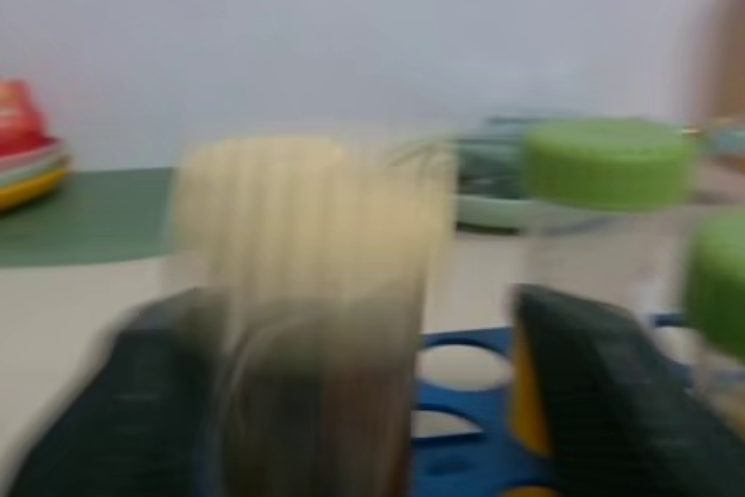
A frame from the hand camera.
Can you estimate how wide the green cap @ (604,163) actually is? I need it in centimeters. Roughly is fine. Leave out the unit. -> 3
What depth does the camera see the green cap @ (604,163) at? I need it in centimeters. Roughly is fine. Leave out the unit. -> 13
